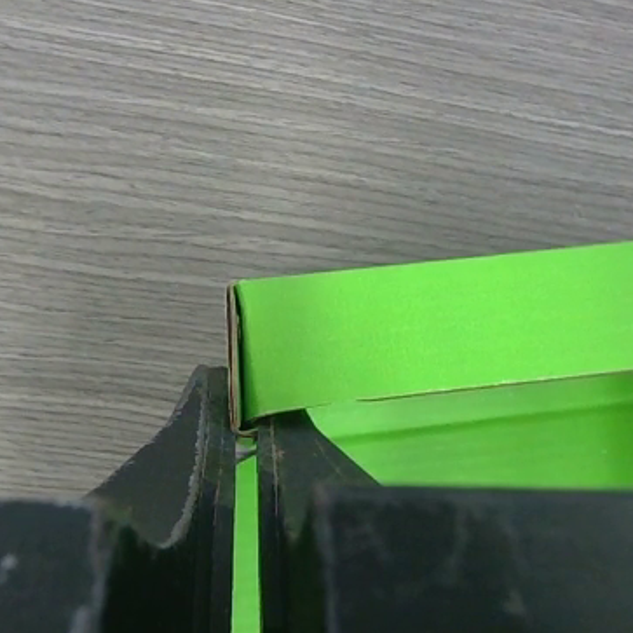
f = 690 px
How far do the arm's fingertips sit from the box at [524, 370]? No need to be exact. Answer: About 6 centimetres.
